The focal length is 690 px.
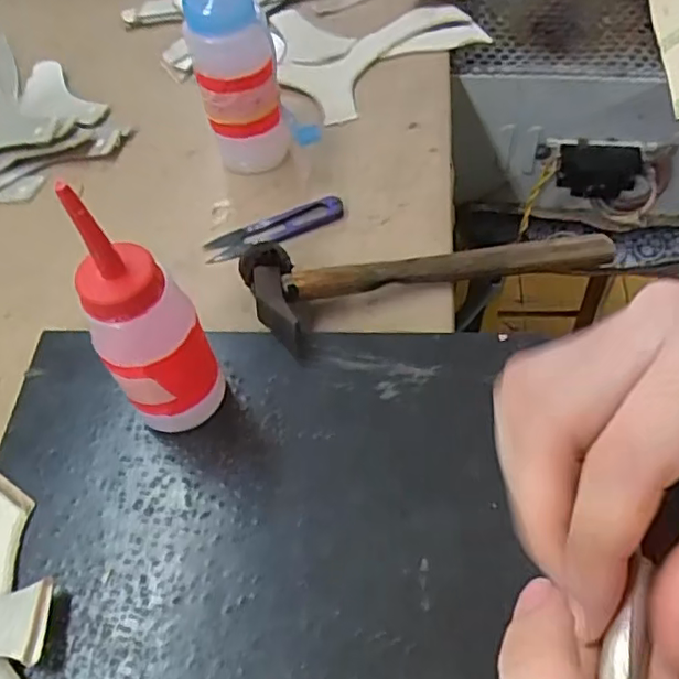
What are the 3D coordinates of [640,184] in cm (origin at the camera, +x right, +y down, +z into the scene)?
(28.2, -14.5, 64.1)

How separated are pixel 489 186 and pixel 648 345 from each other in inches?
21.97

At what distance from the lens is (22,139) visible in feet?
1.778

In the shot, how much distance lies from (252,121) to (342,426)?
240 millimetres

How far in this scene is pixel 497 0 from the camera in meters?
0.670

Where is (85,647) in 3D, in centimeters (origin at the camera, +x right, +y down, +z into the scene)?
(-11.6, 14.0, 31.2)

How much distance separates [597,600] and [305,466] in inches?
8.33

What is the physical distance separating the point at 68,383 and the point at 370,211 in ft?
0.764

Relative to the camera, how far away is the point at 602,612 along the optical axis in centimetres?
15.8

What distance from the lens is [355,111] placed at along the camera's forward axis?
0.549 meters

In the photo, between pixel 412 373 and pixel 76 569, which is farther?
pixel 412 373

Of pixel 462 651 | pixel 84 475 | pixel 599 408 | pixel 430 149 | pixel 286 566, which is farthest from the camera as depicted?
pixel 430 149

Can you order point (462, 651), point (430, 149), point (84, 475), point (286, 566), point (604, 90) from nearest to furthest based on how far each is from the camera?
point (462, 651)
point (286, 566)
point (84, 475)
point (430, 149)
point (604, 90)

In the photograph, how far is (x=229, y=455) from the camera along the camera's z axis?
0.362 meters

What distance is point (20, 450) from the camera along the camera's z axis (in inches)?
14.65

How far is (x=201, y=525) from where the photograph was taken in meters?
0.342

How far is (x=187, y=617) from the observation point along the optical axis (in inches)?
12.48

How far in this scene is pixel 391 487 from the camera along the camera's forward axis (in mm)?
345

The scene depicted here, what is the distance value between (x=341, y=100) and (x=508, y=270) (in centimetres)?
21.8

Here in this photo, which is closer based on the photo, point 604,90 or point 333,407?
point 333,407

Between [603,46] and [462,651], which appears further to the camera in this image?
[603,46]

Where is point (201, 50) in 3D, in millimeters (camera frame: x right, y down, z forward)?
(-90, -187, 444)

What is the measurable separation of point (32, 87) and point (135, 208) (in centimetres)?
17.7
